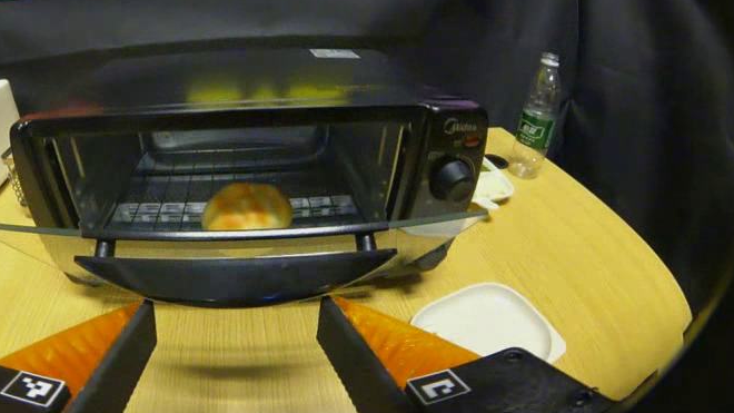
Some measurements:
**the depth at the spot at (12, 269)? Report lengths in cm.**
22.0 cm

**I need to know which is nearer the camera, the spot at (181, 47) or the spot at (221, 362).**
the spot at (221, 362)

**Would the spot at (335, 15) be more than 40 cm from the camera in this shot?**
yes

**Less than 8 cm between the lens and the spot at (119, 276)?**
no

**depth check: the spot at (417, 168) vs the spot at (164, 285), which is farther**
the spot at (417, 168)

